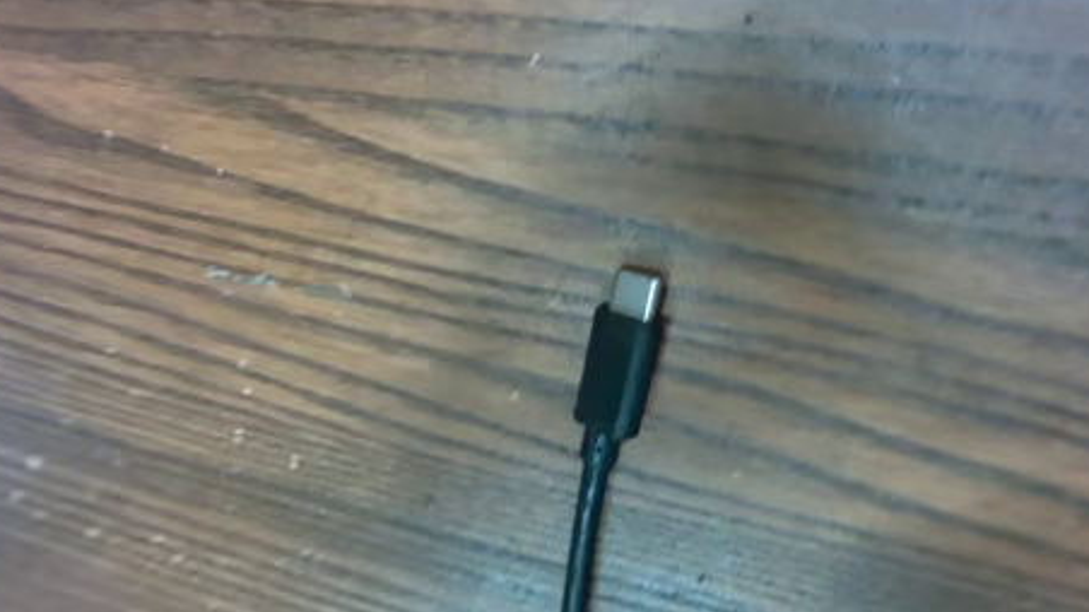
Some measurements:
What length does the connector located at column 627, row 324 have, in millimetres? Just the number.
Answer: 28
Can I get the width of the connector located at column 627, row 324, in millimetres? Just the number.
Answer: 11
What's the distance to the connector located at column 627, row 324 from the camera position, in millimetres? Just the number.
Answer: 130
